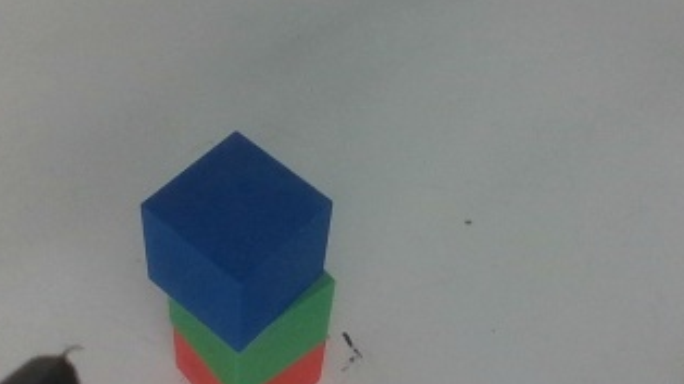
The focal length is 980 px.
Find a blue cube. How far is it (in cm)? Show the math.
Pixel: (237, 220)
Edge pixels: (176, 176), (296, 296)
Span in the image = √((296 − 176)² + (296 − 176)²) = 170 px
Real span ≈ 6.8 cm
Distance = focal length × real span ÷ span in the image = 980 × 6.8 ÷ 170 = 39.2 cm
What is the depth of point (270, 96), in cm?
61.4
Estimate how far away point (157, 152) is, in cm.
58.0
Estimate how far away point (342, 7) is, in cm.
66.9
